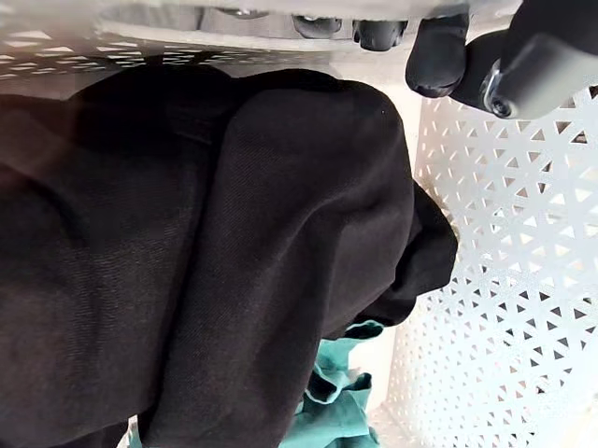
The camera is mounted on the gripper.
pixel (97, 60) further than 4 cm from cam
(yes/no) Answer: Yes
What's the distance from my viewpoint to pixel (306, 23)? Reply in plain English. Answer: Somewhere near 7.2 cm.
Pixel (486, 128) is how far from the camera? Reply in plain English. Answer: Estimated at 16.0 cm.
